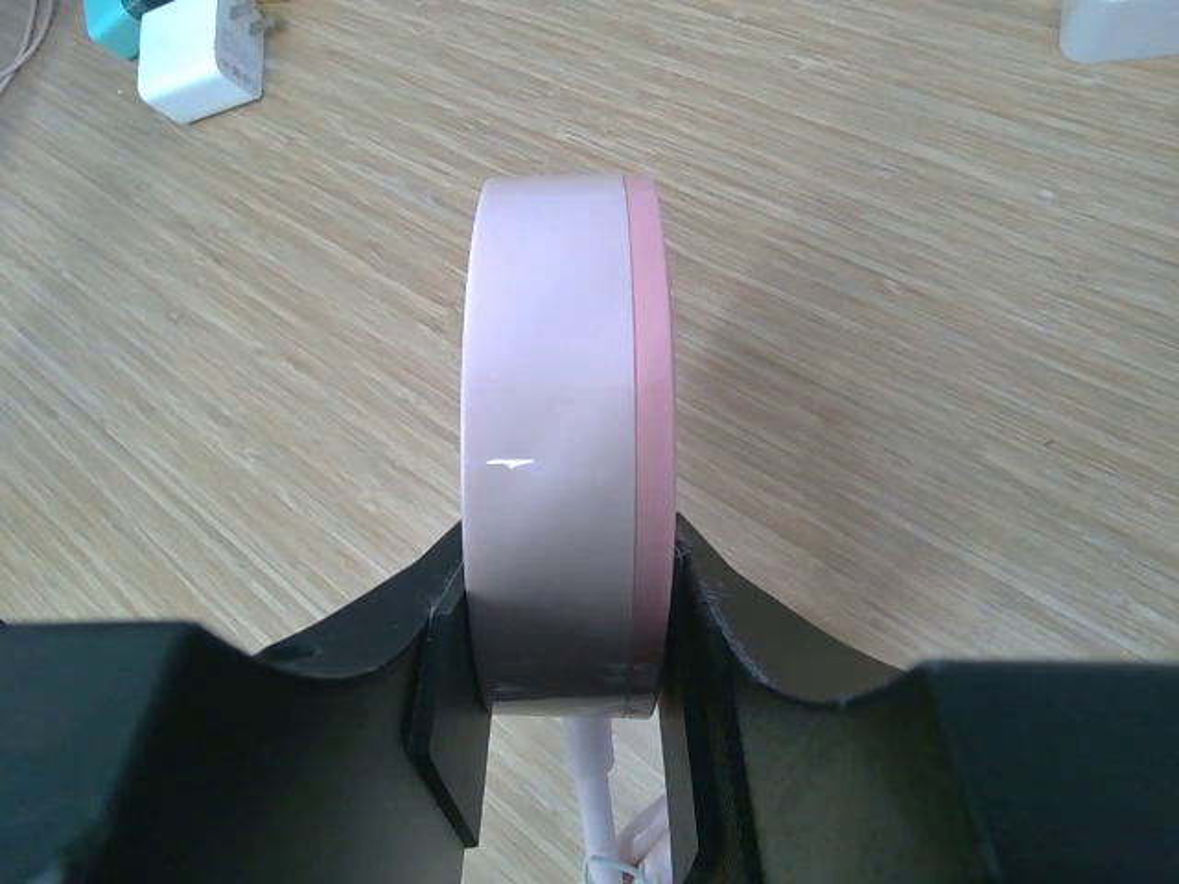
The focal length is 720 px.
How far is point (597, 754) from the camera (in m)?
0.145
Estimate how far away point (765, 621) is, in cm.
8.2
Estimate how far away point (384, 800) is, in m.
0.065
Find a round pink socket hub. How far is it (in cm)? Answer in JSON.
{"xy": [566, 330], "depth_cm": 9.3}
